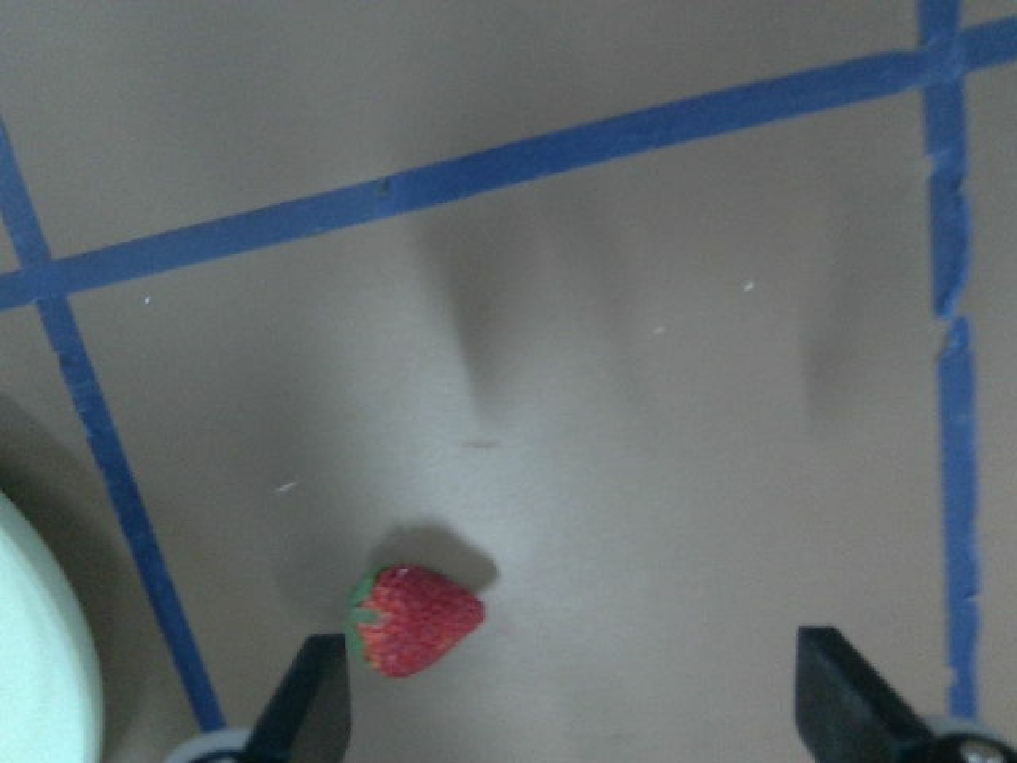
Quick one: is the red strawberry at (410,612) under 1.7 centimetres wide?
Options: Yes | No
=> No
